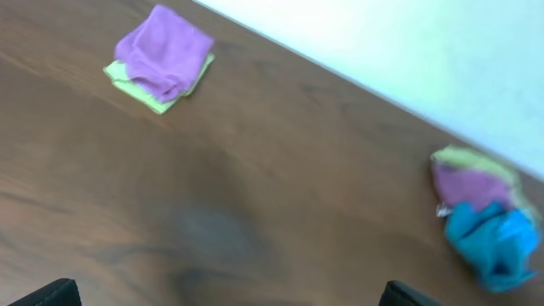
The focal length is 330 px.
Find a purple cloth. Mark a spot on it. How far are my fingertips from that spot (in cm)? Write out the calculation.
Where the fingertips would meet: at (223, 296), depth ≈ 9.5 cm
Purple cloth: at (162, 50), depth ≈ 53.2 cm
Forward = object depth − fingertip depth = 53.2 − 9.5 = 43.7 cm
Right of the fingertips ≈ -10.4 cm
Down from the fingertips ≈ -24.7 cm
Total distance = √(forward² + right² + down²) = √(43.7² + (-10.4)² + (-24.7)²) = 51.3 cm
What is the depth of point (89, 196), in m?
0.439
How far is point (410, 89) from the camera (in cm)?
77.1
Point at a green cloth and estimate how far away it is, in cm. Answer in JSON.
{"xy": [116, 69], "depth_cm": 53.5}
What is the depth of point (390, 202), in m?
0.630
